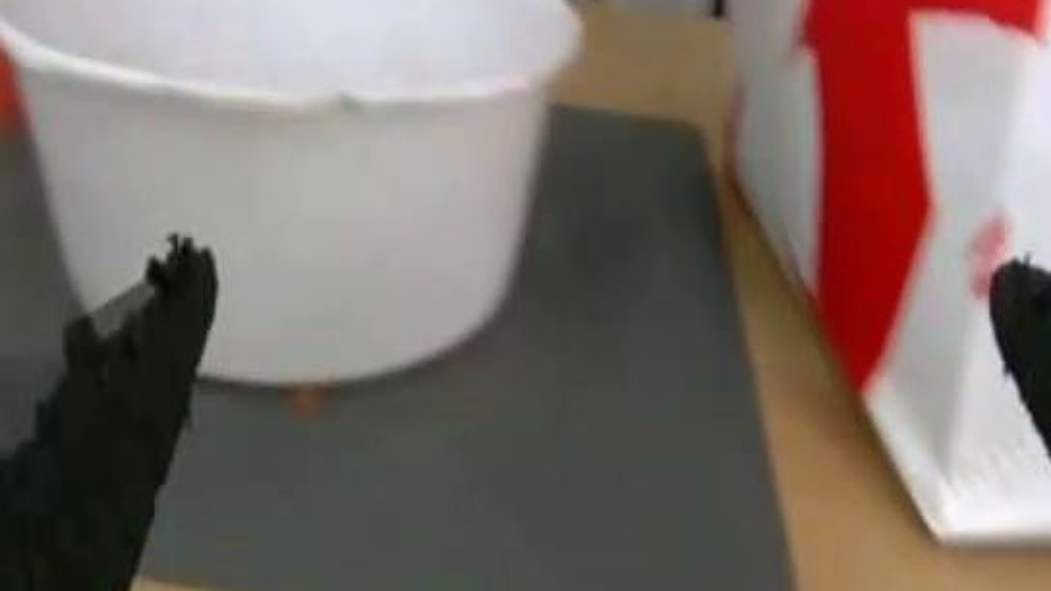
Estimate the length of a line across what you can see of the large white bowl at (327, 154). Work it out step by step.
Physical span ≈ 18.1 cm
Edge pixels: (33, 136), (534, 167)
Apparent span = sqrt((534 - 33)^2 + (167 - 136)^2) = 502 px
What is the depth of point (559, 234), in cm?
48.0
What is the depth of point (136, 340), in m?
0.10
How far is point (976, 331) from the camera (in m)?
0.30
